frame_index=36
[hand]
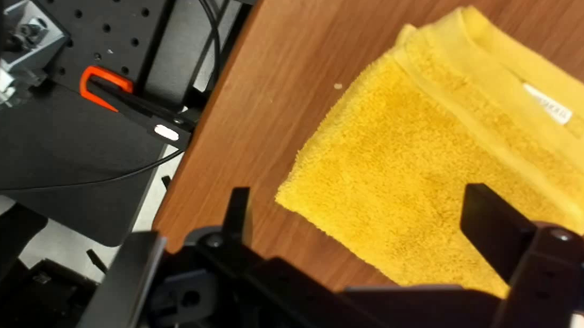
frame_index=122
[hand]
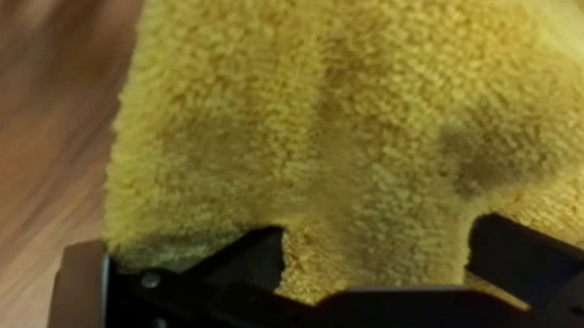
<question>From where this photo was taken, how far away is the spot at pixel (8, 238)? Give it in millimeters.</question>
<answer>128 millimeters</answer>
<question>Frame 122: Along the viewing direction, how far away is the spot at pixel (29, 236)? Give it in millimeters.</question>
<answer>130 millimeters</answer>
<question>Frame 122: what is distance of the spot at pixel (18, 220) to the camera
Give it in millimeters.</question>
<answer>126 millimeters</answer>
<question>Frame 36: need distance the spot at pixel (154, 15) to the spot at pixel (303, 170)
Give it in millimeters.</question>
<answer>179 millimeters</answer>
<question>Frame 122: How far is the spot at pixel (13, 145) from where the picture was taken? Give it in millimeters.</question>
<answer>114 millimeters</answer>
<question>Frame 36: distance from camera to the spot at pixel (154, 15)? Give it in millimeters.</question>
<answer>308 millimeters</answer>
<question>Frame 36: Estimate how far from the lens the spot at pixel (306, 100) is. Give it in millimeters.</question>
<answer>271 millimeters</answer>
